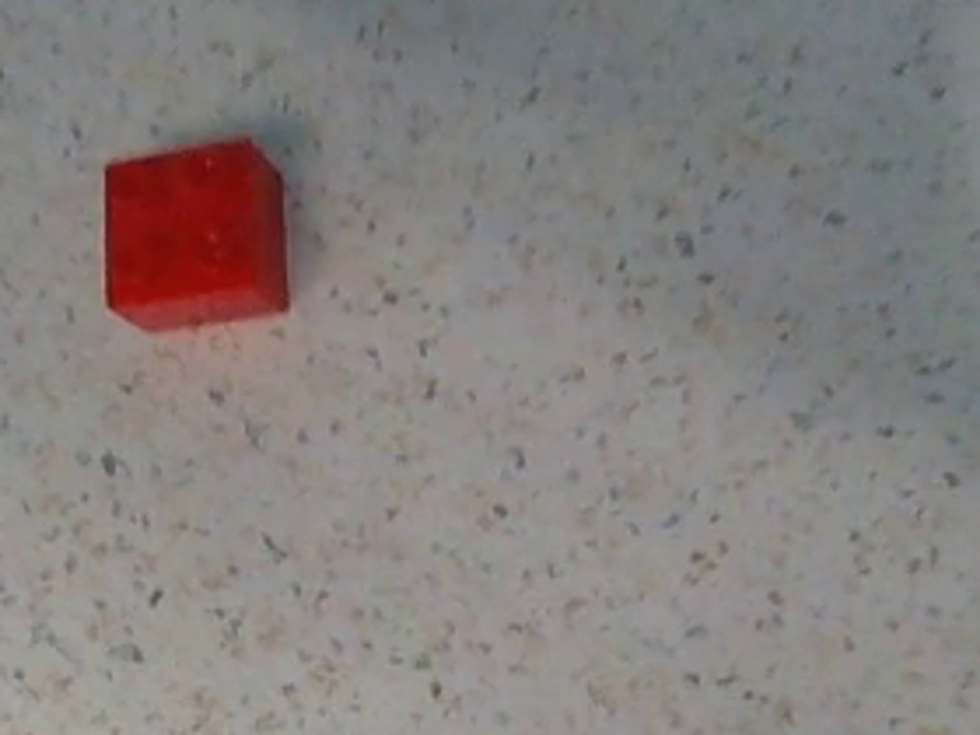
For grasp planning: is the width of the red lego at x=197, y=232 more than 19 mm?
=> yep
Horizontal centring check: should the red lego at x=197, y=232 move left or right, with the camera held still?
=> right
